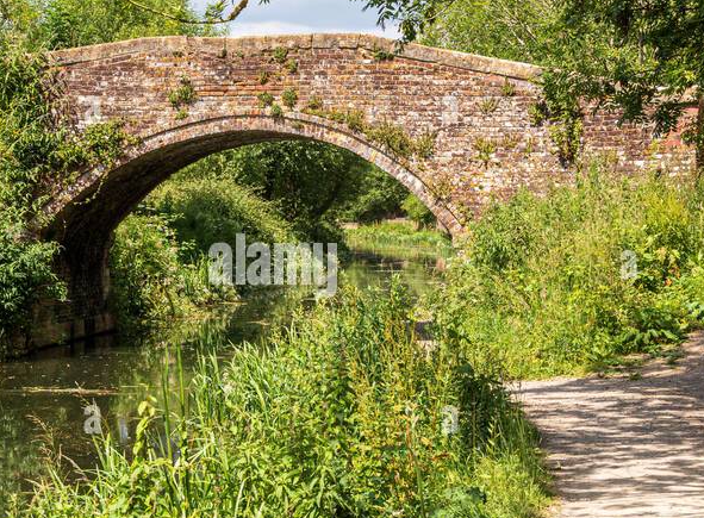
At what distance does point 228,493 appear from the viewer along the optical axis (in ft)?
19.0

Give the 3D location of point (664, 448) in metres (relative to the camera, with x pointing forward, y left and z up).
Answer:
(8.14, -2.12, -1.29)

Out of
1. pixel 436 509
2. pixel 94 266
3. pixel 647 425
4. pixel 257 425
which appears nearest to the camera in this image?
pixel 436 509

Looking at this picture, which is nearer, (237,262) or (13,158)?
(13,158)

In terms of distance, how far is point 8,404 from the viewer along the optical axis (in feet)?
43.8

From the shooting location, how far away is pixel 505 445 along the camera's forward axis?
7318 millimetres

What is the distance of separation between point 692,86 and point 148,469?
726cm

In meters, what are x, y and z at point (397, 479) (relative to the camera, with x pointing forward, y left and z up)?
(5.48, -0.21, -1.03)

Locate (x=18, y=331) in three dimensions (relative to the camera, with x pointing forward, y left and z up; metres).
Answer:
(17.17, 4.94, -1.07)

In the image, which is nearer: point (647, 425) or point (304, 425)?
point (304, 425)

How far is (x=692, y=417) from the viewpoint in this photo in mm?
9160

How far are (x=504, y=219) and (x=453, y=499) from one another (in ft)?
33.5

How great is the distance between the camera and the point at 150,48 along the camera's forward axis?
16.6m

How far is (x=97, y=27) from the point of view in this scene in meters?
31.1

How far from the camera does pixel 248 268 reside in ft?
90.2

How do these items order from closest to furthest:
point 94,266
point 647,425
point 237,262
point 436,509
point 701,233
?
point 436,509
point 647,425
point 701,233
point 94,266
point 237,262

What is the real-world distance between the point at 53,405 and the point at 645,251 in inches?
271

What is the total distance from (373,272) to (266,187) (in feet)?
19.4

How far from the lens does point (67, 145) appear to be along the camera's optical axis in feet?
54.9

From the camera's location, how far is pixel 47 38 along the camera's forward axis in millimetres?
18118

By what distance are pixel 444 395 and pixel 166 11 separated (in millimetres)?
2926

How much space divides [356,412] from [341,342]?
1079 millimetres

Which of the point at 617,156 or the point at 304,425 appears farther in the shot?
the point at 617,156
